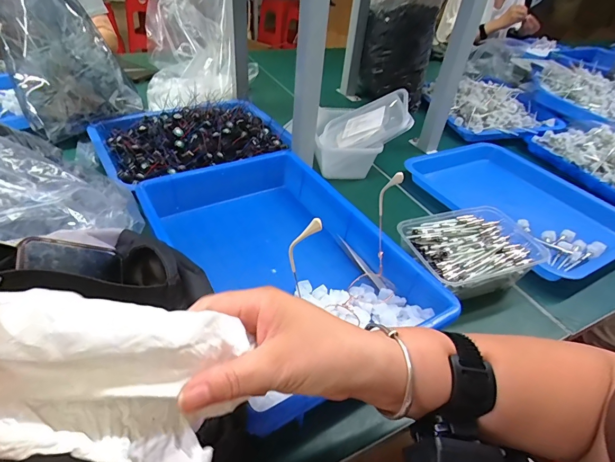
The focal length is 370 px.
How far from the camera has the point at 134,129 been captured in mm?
684

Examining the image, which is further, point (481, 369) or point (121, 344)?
point (481, 369)

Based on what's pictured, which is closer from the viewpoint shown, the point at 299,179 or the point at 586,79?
the point at 299,179

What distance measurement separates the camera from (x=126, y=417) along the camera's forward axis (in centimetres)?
20.4

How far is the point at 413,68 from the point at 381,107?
262 millimetres

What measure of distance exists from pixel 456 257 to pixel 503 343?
0.590ft

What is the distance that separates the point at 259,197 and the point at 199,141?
142 mm

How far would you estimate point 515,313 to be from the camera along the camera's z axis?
1.524 feet

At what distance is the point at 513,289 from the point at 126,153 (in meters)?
0.624

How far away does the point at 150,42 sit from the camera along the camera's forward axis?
30.79 inches

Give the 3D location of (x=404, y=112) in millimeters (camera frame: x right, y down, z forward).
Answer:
(167, -205, 632)

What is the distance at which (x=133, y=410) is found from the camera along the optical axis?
0.208m

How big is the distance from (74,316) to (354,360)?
0.152 metres

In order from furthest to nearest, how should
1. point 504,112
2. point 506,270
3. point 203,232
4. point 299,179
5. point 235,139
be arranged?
1. point 504,112
2. point 235,139
3. point 299,179
4. point 203,232
5. point 506,270

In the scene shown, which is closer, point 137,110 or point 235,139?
point 235,139

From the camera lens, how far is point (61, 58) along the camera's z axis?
64.8cm

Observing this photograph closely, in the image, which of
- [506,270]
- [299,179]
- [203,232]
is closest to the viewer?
[506,270]

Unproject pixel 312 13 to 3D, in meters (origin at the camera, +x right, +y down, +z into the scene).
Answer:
(0.007, -0.298, 0.502)

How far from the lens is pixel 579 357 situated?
0.927 feet

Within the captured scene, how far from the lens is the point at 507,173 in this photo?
28.15 inches

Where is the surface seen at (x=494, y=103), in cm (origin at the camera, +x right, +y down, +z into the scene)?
(42.9, -29.4, 84.1)

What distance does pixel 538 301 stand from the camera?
1.568 ft

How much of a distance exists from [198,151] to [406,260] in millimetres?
392
